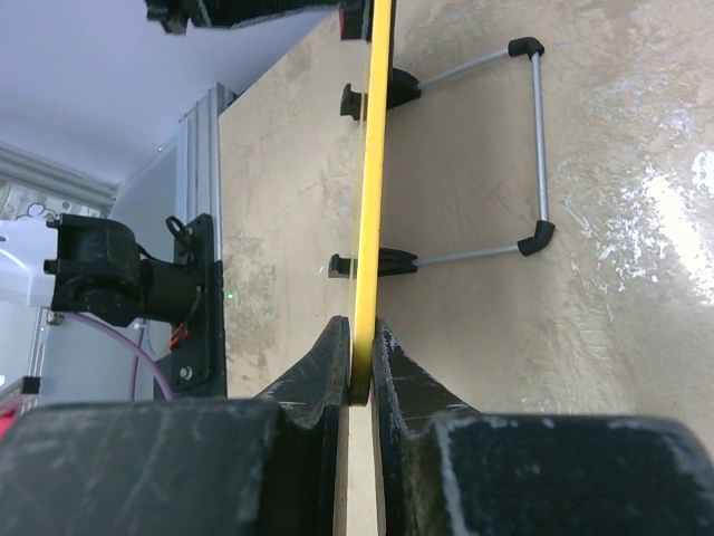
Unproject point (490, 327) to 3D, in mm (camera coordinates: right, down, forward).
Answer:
(79, 34, 280)

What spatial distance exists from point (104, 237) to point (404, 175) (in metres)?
0.272

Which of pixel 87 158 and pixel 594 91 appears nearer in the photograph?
pixel 594 91

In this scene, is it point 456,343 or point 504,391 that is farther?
point 456,343

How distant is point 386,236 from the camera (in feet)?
1.151

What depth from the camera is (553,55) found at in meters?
0.296

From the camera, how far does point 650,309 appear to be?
228 millimetres

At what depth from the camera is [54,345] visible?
74.8 cm

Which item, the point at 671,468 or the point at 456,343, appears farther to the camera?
the point at 456,343

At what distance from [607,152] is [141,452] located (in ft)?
0.957

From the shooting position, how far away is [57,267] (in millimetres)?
358

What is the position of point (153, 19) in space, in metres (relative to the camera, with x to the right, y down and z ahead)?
(-0.102, -0.122, 0.208)

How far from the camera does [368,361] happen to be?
11.8cm

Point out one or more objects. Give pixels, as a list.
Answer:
- wire stand [539,145]

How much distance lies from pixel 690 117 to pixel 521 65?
0.385 ft

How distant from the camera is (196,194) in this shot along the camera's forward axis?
558 millimetres

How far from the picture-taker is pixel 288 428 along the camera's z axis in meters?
0.038

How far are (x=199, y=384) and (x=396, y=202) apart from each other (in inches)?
10.88
